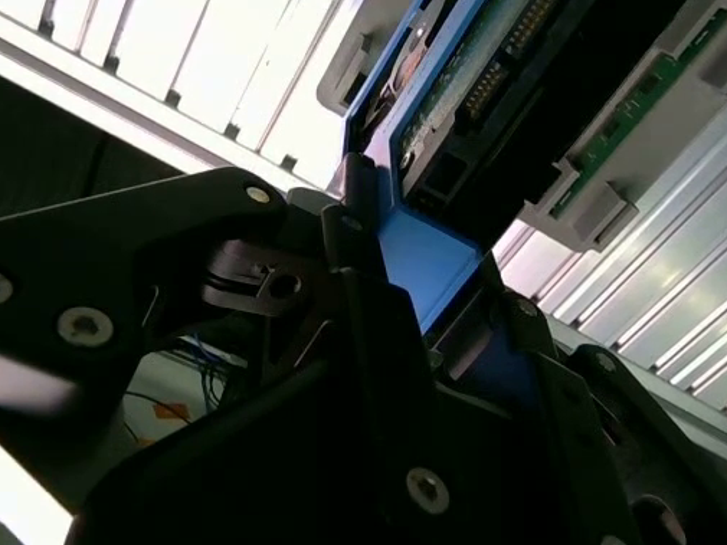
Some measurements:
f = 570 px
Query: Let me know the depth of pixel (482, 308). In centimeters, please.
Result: 13.2 cm
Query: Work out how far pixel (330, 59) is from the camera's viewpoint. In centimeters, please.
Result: 32.7 cm
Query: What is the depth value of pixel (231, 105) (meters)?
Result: 0.345 m
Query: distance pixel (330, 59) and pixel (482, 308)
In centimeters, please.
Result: 24.0 cm
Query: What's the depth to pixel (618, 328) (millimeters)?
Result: 419 mm
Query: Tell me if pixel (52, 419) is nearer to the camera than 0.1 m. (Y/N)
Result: Y
